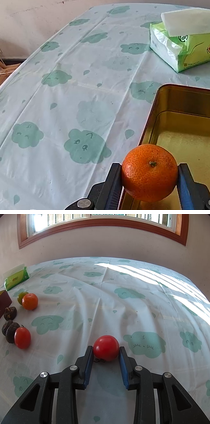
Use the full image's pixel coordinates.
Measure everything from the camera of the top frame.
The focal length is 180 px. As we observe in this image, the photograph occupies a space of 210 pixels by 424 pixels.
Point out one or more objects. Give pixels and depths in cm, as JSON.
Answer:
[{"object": "green tissue pack", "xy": [193, 39], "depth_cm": 24.0}, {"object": "table", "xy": [56, 98], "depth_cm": 29.6}]

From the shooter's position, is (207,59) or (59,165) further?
(207,59)

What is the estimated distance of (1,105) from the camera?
332 millimetres

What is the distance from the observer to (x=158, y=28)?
0.909 ft

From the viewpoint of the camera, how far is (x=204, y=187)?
7.5cm

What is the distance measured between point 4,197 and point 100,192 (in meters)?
0.20

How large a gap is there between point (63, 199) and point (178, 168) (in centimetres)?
14.2

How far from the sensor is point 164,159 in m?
0.10

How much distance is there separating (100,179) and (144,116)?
97 mm

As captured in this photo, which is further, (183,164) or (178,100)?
(178,100)

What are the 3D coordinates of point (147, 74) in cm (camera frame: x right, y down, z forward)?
(6.7, -5.0, 28.4)

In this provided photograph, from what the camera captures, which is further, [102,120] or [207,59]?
[207,59]

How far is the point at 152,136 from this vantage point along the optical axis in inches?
7.72

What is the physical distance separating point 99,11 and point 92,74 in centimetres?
33.9

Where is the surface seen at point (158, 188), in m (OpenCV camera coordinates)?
(0.029, 0.048, 0.094)

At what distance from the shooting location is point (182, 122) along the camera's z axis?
0.21 m

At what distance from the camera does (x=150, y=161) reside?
3.91 inches

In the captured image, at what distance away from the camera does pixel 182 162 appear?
0.581 feet
